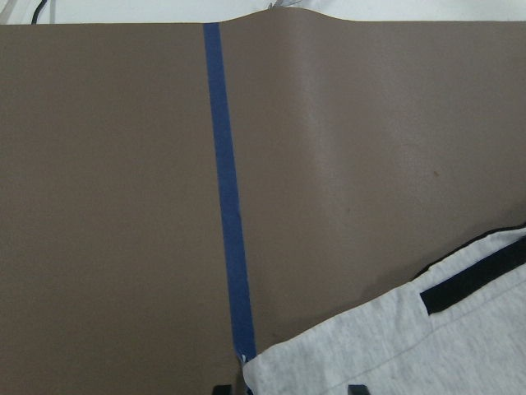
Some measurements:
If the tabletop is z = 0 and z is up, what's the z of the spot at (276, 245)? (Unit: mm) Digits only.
0
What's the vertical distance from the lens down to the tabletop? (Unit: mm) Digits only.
191
